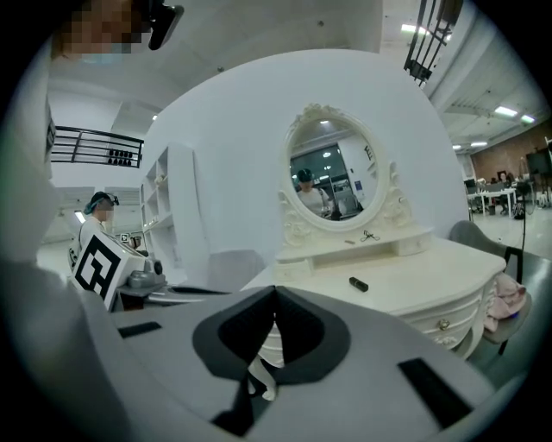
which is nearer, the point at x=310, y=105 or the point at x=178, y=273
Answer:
The point at x=310, y=105
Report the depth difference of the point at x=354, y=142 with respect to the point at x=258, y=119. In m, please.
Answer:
About -0.194 meters
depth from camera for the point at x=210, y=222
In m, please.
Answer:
About 0.989 meters
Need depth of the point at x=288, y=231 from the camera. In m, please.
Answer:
About 0.695 meters
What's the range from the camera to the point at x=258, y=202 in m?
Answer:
About 0.807 meters
